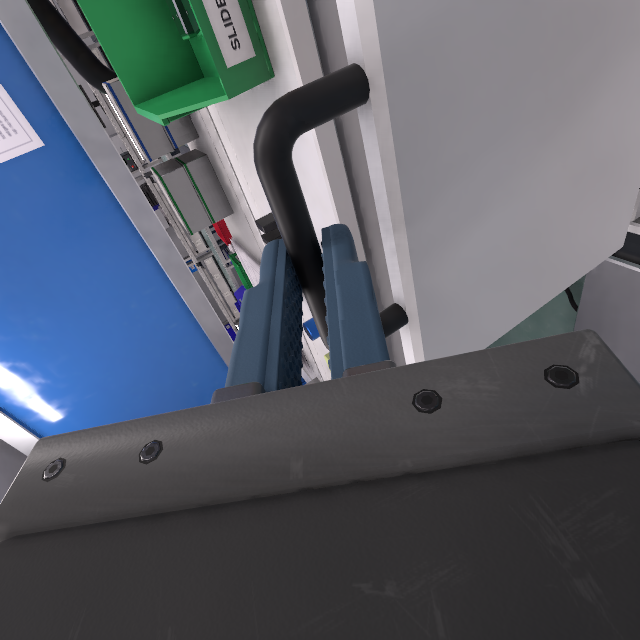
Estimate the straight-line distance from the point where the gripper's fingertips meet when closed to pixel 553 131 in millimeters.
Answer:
120

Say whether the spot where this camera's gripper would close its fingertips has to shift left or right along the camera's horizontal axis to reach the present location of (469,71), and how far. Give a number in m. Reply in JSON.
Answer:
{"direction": "right", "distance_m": 0.054}

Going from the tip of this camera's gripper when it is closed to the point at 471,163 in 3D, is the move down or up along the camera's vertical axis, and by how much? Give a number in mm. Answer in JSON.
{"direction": "up", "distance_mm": 35}

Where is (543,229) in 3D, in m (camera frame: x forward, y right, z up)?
(0.198, 0.116, 0.047)

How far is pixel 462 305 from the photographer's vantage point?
19.3 cm

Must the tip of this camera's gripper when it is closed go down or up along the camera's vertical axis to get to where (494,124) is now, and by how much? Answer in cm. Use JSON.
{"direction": "up", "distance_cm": 4.9}

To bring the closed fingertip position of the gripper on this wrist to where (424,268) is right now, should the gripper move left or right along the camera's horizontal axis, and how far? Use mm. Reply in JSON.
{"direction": "right", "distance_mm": 49}

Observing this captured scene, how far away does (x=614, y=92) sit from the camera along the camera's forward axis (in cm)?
17.5

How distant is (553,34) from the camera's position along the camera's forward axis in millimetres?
141

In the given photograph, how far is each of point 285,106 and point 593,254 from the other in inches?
8.86

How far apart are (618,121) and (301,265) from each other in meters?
0.179

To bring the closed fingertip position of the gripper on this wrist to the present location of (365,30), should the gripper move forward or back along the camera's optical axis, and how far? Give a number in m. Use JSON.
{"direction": "back", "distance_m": 0.044}

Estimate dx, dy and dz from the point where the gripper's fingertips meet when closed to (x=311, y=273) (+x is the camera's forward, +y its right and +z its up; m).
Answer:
(-0.012, 0.000, -0.009)

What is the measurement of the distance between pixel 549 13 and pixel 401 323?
0.127 metres

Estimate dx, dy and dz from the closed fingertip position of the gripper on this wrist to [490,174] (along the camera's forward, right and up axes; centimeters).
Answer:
(0.7, 7.5, 3.4)

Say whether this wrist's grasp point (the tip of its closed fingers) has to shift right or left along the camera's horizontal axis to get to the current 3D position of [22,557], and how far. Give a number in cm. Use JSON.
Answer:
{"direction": "left", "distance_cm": 4.4}

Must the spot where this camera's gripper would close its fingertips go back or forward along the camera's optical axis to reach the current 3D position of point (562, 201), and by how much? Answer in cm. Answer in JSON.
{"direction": "forward", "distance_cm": 4.3}

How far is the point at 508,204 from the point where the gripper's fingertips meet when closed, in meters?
0.096

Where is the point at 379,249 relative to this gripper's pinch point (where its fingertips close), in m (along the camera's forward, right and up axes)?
(0.214, 0.061, 0.041)

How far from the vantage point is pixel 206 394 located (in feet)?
2.174
